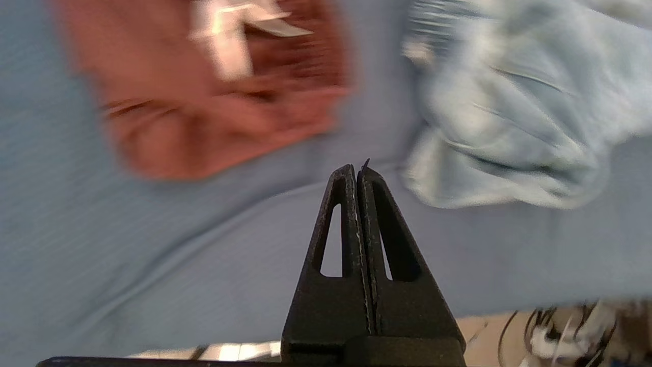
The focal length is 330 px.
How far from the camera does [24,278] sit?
0.943 ft

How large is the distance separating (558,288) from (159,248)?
0.50 m

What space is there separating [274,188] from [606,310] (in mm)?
1393

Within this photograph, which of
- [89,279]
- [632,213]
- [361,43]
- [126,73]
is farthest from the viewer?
[632,213]

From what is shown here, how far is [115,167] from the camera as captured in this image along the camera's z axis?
30.5 cm

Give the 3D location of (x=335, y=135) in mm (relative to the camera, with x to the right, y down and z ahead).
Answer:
(11, -57, 361)

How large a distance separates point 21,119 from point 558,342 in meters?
1.40

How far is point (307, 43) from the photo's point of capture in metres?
0.31

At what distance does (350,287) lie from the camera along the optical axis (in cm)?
8.0

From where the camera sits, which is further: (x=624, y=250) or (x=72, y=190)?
(x=624, y=250)

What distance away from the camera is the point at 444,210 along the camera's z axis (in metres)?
0.39

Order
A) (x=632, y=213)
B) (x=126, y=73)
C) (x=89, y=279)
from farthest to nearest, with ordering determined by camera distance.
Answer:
1. (x=632, y=213)
2. (x=89, y=279)
3. (x=126, y=73)

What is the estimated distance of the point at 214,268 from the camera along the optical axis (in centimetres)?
33.0

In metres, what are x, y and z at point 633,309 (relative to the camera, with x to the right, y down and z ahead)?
(1.048, 0.415, 1.112)

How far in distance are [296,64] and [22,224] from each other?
0.28 meters

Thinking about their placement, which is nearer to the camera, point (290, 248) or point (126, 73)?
point (126, 73)

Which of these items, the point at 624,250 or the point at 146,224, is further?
the point at 624,250

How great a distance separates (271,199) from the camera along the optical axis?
341 mm

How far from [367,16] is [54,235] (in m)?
0.38

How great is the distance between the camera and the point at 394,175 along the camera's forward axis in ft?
1.24

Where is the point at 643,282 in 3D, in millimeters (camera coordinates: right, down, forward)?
(450, 135, 462)

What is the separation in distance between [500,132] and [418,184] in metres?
0.10

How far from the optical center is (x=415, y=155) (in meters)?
0.38
